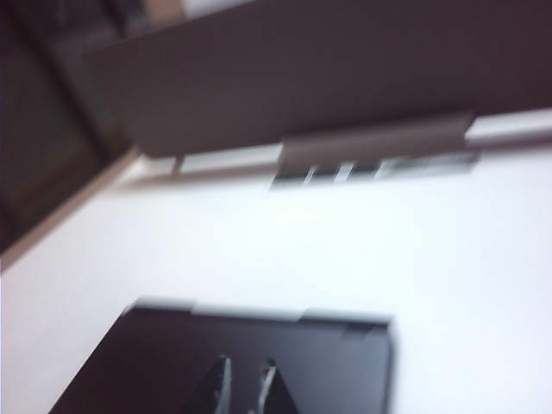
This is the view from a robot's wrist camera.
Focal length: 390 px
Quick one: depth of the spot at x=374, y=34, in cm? I'd say 64.9 centimetres.
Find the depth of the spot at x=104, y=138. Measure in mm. Somewhere near 2644 millimetres.
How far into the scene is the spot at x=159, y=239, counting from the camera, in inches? 28.9 inches from the camera.
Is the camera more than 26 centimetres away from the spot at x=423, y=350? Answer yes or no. yes
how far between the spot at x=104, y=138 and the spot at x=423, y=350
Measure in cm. Looks like 268.4 centimetres.
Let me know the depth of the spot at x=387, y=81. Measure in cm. Maybe 69.3 centimetres.
